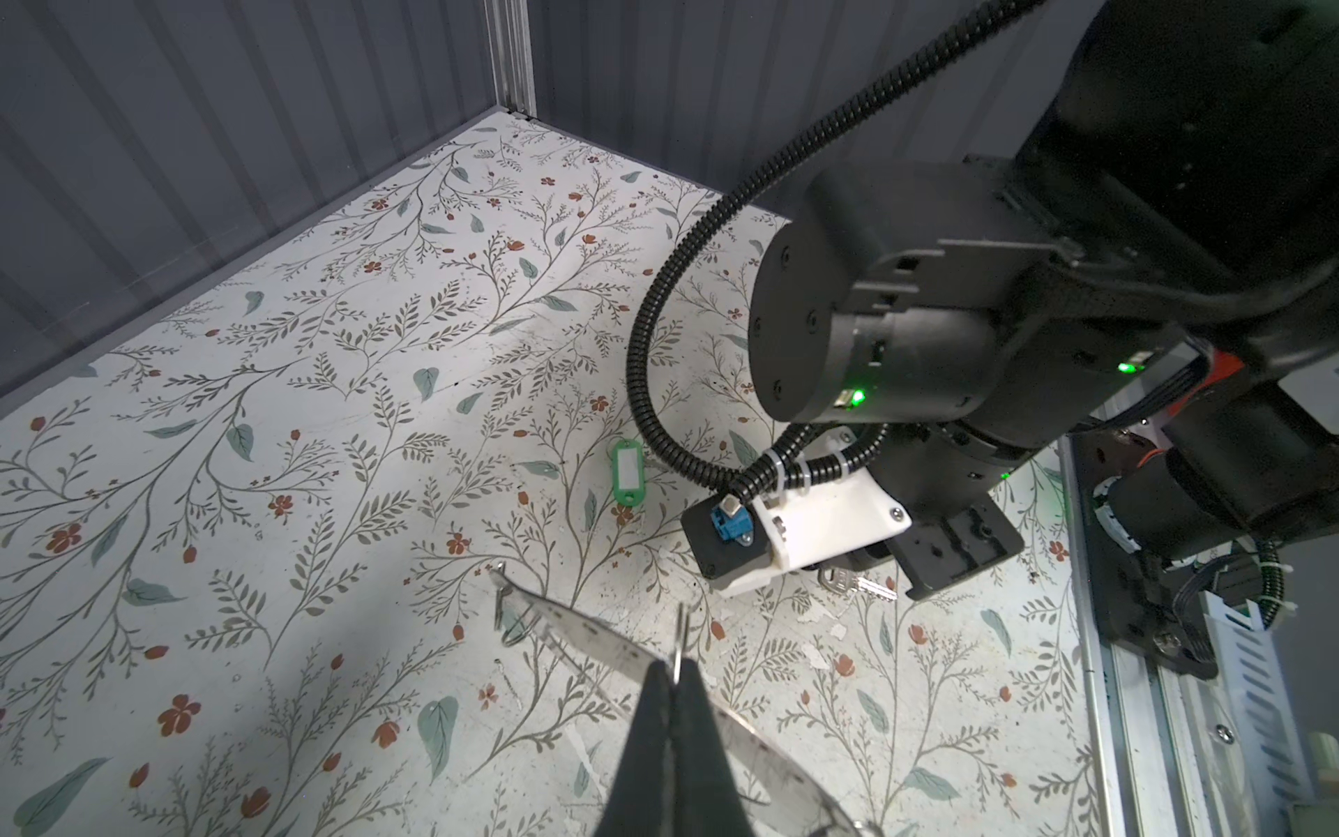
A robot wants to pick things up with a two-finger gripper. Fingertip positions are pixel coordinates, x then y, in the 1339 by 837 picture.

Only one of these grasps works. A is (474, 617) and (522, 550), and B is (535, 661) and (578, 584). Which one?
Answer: B

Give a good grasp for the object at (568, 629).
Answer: [[538, 660], [583, 587]]

